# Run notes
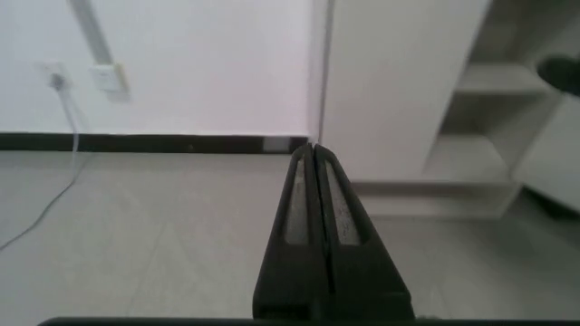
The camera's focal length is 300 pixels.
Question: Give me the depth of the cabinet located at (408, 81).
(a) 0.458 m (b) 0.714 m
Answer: (a) 0.458 m

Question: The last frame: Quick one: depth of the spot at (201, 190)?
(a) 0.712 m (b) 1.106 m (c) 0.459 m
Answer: (a) 0.712 m

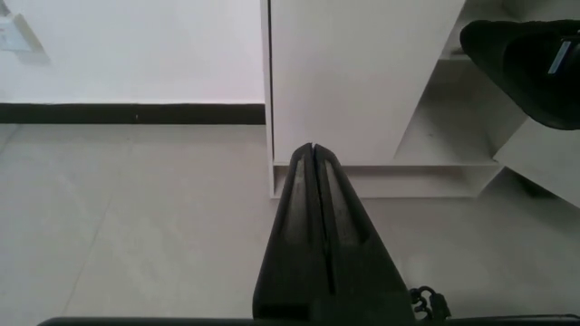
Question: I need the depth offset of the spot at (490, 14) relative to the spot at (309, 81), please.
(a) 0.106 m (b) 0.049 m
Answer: (a) 0.106 m

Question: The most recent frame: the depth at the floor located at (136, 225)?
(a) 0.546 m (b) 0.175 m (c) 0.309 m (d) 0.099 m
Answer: (a) 0.546 m

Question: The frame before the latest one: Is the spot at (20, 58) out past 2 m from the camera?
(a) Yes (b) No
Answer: (b) No

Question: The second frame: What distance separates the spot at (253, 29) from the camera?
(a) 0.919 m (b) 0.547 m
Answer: (b) 0.547 m

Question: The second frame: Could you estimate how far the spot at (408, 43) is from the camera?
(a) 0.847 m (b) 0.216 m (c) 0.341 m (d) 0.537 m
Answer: (c) 0.341 m

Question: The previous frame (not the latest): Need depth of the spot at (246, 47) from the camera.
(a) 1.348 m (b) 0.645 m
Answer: (b) 0.645 m

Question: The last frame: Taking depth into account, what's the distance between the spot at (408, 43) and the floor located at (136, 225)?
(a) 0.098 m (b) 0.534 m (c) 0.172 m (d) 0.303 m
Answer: (b) 0.534 m

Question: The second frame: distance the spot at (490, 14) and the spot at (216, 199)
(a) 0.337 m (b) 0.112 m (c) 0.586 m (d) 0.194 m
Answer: (c) 0.586 m

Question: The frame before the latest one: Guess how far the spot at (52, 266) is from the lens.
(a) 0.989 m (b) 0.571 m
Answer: (b) 0.571 m

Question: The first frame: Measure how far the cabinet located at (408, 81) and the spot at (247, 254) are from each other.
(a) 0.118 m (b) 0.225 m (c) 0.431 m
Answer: (c) 0.431 m

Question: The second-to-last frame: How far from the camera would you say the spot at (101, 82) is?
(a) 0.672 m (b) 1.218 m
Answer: (a) 0.672 m

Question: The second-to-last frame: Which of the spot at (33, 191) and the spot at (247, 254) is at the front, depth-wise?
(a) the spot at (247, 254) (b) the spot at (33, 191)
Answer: (a) the spot at (247, 254)

